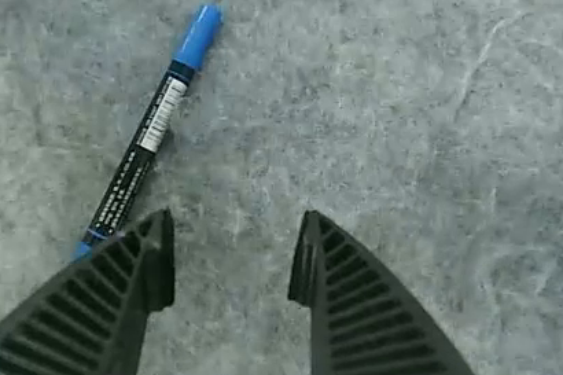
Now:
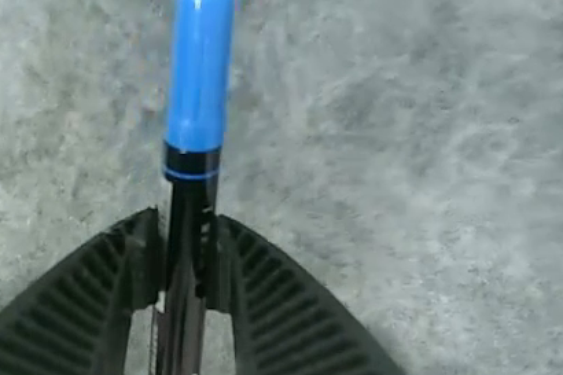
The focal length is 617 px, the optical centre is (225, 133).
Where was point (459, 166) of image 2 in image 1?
[496, 294]
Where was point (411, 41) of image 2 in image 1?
[415, 169]
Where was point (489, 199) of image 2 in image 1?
[540, 333]
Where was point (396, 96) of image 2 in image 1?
[412, 226]
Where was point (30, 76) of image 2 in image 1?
[49, 239]
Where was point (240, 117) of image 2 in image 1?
[254, 261]
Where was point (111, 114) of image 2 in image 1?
hidden
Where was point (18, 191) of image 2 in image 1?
hidden
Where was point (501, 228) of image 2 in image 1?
out of view
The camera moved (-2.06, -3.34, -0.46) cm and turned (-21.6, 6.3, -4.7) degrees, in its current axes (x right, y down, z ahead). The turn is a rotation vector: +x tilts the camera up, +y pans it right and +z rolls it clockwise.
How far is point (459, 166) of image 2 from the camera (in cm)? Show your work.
In image 1: (496, 294)
Lens distortion: small
With the camera's turn undone = (496, 294) rotated by (21.6, -6.3, 4.7) degrees = (408, 73)
Parallax in y = 73 - 166 = -93 px
Pixels from centre = 73 - 133 = -60 px
Depth = (focal length * move down - pixels from centre * move ahead) / parallax = (617 * (-3.34) - (-60) * (-0.46)) / (-93) = (-2060.78 - 27.6) / (-93) = -2088.38 / (-93) = 22.5 cm
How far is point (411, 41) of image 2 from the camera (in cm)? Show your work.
In image 1: (415, 169)
Lens distortion: small
With the camera's turn undone = (415, 169) rotated by (21.6, -6.3, 4.7) degrees = (355, -55)
Parallax in y = -55 - 41 = -96 px
Pixels from centre = -55 - 133 = -188 px
Depth = (focal length * move down - pixels from centre * move ahead) / parallax = (617 * (-3.34) - (-188) * (-0.46)) / (-96) = (-2060.78 - 86.48) / (-96) = -2147.26 / (-96) = 22.4 cm
